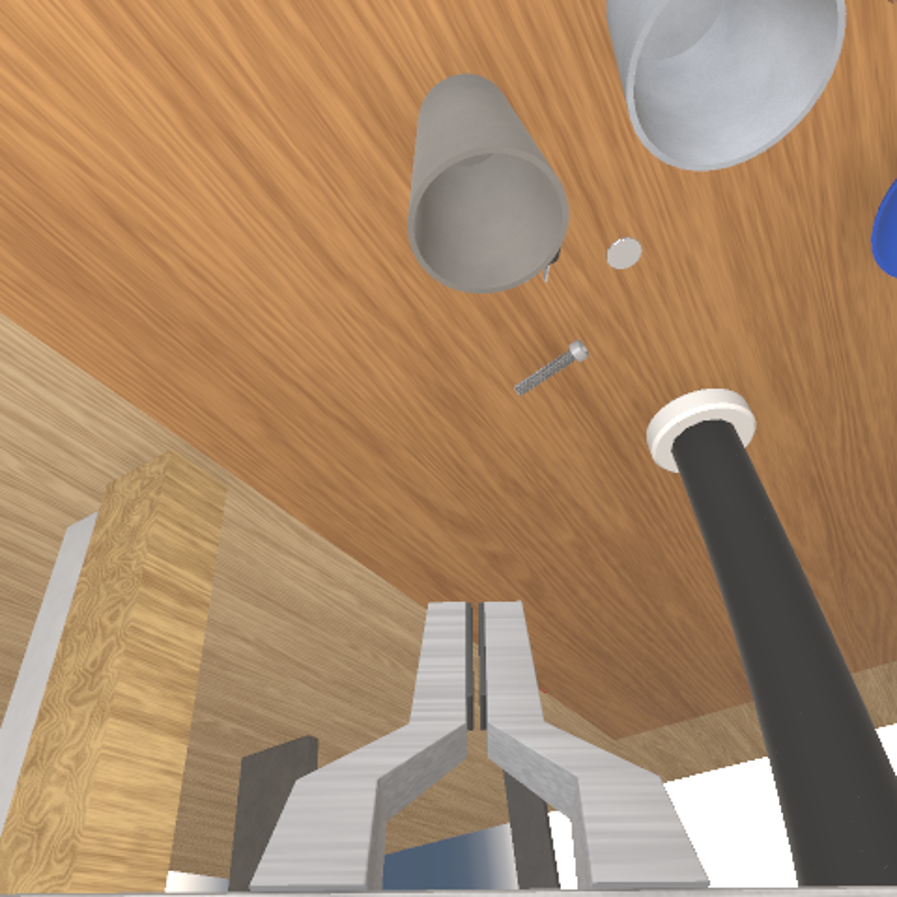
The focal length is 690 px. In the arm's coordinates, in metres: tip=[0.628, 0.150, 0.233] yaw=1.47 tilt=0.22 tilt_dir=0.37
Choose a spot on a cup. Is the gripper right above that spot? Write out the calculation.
Cup: pixel (481, 199)
Spot straight below the gripper: (400, 17)
Error right in the picture ≈ 0.036 m
Error up in the picture ≈ -0.081 m
Picture right, in the arm's axes = (cos(yaw), sin(yaw)) = (cos(1.47), sin(1.47)) = (0.101, 0.995)
Picture up, in the arm's axes = (-sin(yaw), cos(yaw)) = (-0.995, 0.101)
Move = error right * picture right + error up * picture up = 0.036 * (0.101, 0.995) + (-0.081) * (-0.995, 0.101) = (0.084, 0.028) m
Target = tip + move = (0.628, 0.150) + (0.084, 0.028) = (0.712, 0.178) m
Length of the move = sqrt(0.084^2 + 0.028^2) = 0.089 m
Lined up (within 0.02 m)? 0.089 >= 0.02, so no
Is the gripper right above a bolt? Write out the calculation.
Bolt: pixel (554, 367)
Spot straight below the gripper: (400, 17)
Error right in the picture ≈ 0.094 m
Error up in the picture ≈ -0.236 m
Picture right, in the arm's axes = (cos(yaw), sin(yaw)) = (cos(1.47), sin(1.47)) = (0.101, 0.995)
Picture up, in the arm's axes = (-sin(yaw), cos(yaw)) = (-0.995, 0.101)
Move = error right * picture right + error up * picture up = 0.094 * (0.101, 0.995) + (-0.236) * (-0.995, 0.101) = (0.244, 0.070) m
Target = tip + move = (0.628, 0.150) + (0.244, 0.070) = (0.872, 0.220) m
Length of the move = sqrt(0.244^2 + 0.070^2) = 0.254 m
Lined up (within 0.02 m)? 0.254 >= 0.02, so no
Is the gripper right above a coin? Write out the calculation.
Coin: pixel (623, 253)
Spot straight below the gripper: (400, 17)
Error right in the picture ≈ 0.135 m
Error up in the picture ≈ -0.147 m
Picture right, in the arm's axes = (cos(yaw), sin(yaw)) = (cos(1.47), sin(1.47)) = (0.101, 0.995)
Picture up, in the arm's axes = (-sin(yaw), cos(yaw)) = (-0.995, 0.101)
Move = error right * picture right + error up * picture up = 0.135 * (0.101, 0.995) + (-0.147) * (-0.995, 0.101) = (0.160, 0.119) m
Target = tip + move = (0.628, 0.150) + (0.160, 0.119) = (0.788, 0.269) m
Length of the move = sqrt(0.160^2 + 0.119^2) = 0.199 m
Lined up (within 0.02 m)? 0.199 >= 0.02, so no
